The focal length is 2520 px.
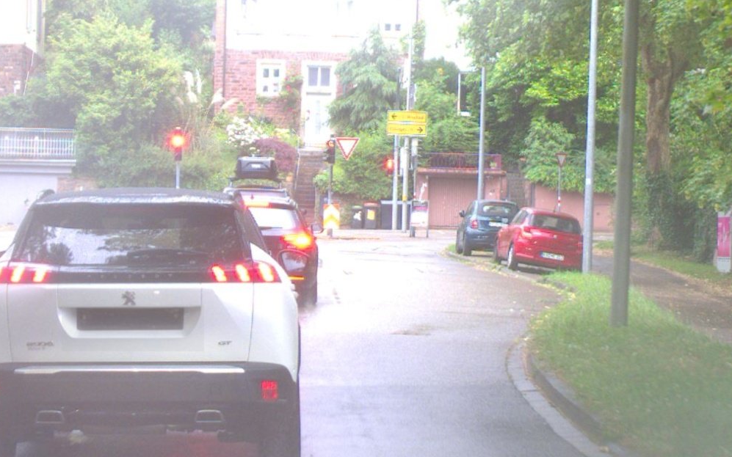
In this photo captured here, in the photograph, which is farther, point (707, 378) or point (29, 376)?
point (707, 378)

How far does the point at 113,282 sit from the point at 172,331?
1.29ft

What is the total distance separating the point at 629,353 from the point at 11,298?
8.94 metres

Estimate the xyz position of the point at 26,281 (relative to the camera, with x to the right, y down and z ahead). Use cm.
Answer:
(-168, 26, 1241)

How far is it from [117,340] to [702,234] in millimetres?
60352

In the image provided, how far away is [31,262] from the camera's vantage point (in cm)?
1238

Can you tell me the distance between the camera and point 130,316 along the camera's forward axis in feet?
40.7

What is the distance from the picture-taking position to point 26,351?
40.7 feet

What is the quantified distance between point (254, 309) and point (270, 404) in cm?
47

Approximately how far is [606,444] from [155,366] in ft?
13.5

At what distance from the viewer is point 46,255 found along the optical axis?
12494 mm

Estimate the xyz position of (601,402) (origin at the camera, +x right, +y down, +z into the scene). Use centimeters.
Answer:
(160, 118, 1713)

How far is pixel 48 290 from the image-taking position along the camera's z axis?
12352 millimetres

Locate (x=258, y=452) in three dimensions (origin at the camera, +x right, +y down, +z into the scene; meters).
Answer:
(-0.54, 1.11, 12.57)

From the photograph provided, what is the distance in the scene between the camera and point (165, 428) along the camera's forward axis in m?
12.4

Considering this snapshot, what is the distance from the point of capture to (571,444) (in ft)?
51.5

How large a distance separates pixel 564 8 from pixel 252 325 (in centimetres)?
4047

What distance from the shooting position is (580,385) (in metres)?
18.6

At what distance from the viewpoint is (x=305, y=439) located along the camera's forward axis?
489 inches
